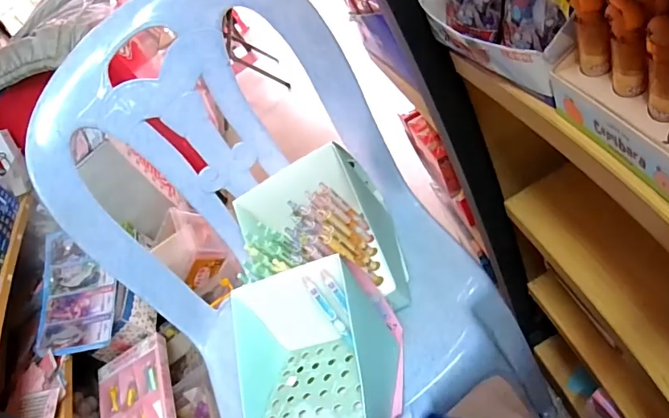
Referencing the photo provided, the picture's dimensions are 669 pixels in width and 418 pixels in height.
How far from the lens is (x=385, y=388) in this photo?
1.562ft

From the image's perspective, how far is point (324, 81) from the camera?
0.653 metres

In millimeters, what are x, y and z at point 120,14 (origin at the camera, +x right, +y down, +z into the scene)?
(-300, -285, 619)

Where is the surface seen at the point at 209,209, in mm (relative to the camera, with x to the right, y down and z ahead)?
(-185, -2, 722)

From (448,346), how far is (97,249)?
47.4 centimetres

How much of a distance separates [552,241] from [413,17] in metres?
0.258

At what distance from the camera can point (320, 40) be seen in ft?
2.008

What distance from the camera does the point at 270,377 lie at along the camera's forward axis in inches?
21.78

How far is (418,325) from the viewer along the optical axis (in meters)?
0.557

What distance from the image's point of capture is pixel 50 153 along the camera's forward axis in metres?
0.601

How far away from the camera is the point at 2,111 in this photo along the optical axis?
1.295 m

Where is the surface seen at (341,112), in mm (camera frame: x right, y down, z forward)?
(8, -133, 671)

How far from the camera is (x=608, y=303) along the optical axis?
0.402m

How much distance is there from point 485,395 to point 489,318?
414 mm

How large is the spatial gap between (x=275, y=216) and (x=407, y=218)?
0.611 ft

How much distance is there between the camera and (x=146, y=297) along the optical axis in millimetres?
671
